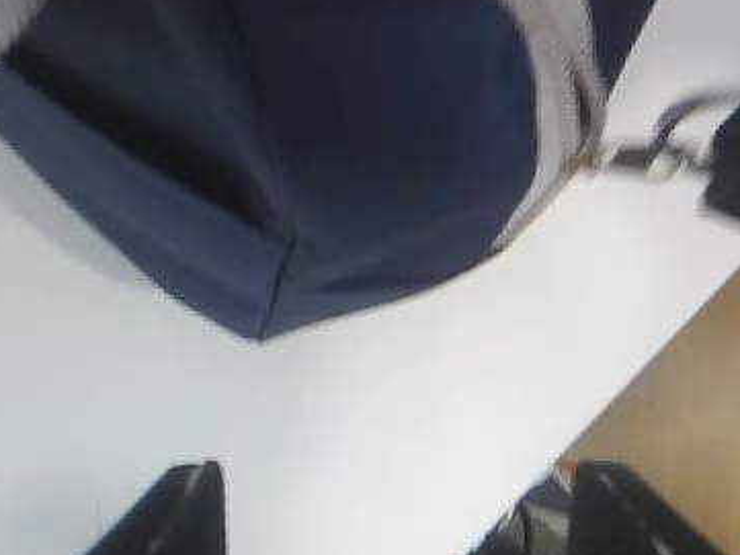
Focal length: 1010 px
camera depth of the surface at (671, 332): 43.2 centimetres.
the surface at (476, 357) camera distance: 40.5 centimetres.
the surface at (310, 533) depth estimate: 38.2 centimetres.
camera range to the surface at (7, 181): 35.8 centimetres.
